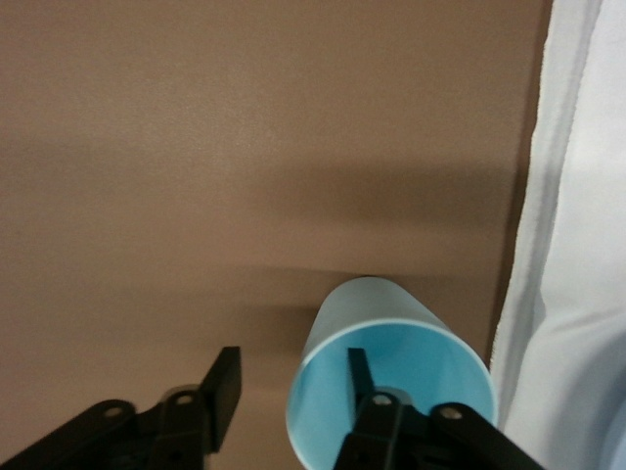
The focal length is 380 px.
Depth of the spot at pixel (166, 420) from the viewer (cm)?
10.8 cm.
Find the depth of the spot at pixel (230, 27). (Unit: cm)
18.2 cm.
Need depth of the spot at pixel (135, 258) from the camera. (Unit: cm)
20.5 cm.
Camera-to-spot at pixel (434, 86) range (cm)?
18.6 cm.
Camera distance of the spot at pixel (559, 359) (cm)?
21.2 cm.
